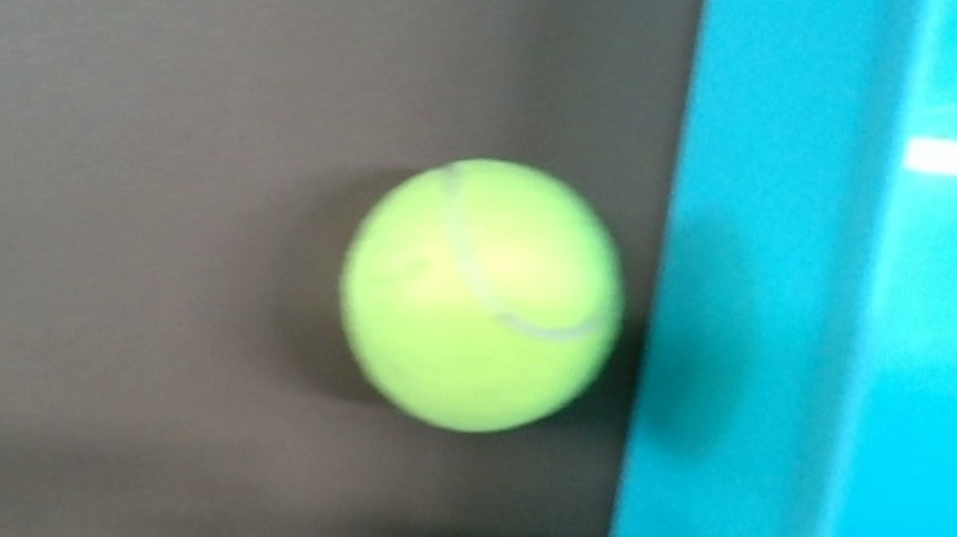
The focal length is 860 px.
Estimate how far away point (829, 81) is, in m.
0.177
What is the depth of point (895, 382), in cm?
26.2
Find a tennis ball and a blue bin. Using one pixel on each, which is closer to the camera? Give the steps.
Tennis ball: at (481, 288), depth ≈ 19.0 cm
Blue bin: at (918, 493), depth ≈ 26.7 cm
Comparison: 19.0 < 26.7
Answer: tennis ball
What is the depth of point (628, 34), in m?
0.236
